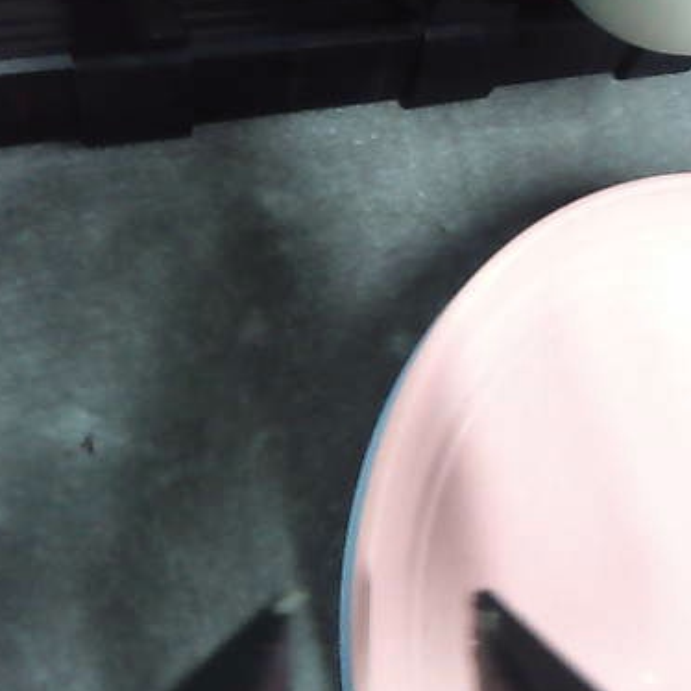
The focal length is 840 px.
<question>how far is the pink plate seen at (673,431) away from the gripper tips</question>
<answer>11.2 centimeters.</answer>
